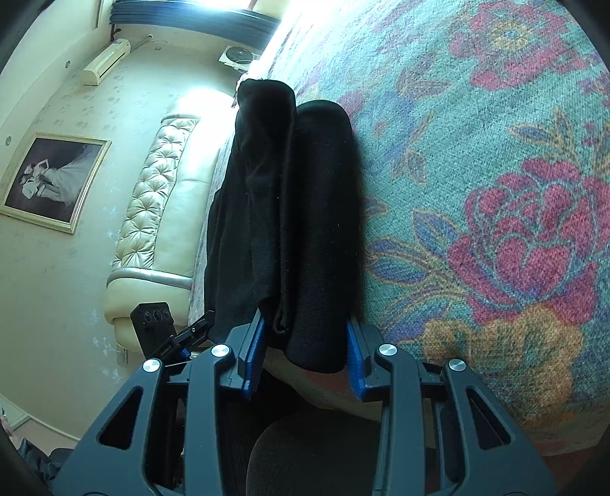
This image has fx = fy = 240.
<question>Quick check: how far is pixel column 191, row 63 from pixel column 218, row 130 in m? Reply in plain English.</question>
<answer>approx 1.66 m</answer>
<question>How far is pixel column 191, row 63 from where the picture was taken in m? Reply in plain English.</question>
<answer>1.98 m, roughly.</answer>
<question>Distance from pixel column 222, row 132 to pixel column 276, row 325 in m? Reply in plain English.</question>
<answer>Close to 1.79 m.</answer>
